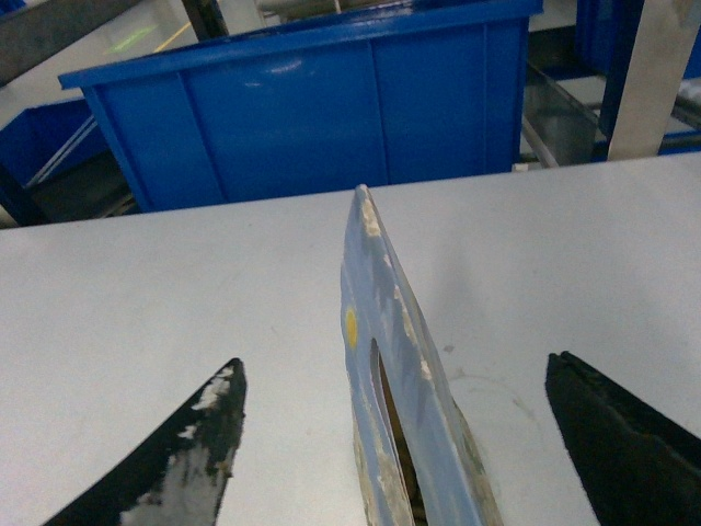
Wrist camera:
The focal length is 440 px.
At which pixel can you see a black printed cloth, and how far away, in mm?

No black printed cloth in view.

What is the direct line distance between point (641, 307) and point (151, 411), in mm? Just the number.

305

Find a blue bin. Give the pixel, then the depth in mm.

(330, 104), 427 millimetres

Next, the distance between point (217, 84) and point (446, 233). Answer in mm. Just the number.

272

